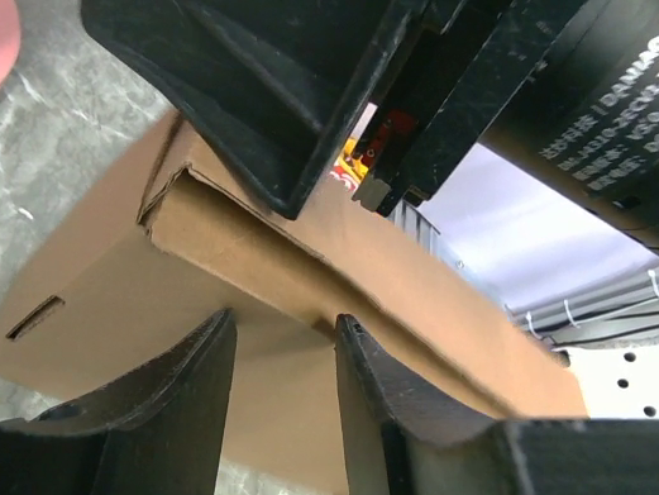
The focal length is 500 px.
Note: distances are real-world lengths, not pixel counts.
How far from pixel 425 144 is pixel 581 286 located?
68.0 cm

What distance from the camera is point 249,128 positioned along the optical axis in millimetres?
123

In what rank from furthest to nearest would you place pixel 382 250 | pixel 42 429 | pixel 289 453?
pixel 289 453 > pixel 382 250 > pixel 42 429

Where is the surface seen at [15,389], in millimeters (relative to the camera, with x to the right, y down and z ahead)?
(-159, 72, 239)

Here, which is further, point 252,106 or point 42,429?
point 252,106

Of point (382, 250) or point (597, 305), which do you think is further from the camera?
point (597, 305)

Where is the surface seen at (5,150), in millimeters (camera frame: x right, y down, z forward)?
(-194, -58, 286)

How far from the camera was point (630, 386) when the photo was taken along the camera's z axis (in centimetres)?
33.8

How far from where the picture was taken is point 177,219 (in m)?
0.121

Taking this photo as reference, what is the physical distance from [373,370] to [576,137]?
0.064 m

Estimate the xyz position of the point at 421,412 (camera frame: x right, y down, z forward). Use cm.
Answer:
(1.4, 2.5, 7.7)

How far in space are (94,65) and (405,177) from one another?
33.7 centimetres

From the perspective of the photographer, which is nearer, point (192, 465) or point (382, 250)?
point (192, 465)

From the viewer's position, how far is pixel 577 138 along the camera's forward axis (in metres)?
0.107

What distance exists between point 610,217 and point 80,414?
0.120 meters

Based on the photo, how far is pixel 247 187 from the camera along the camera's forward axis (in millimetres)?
122

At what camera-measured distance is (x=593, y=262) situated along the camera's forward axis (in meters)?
0.665

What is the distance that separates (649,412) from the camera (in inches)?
12.94

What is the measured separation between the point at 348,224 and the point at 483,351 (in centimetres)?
7.3

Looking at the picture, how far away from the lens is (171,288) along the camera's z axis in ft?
0.437

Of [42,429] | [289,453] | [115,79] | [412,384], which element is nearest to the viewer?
[42,429]

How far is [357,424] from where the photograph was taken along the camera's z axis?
0.093 meters

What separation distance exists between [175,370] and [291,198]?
0.046 metres
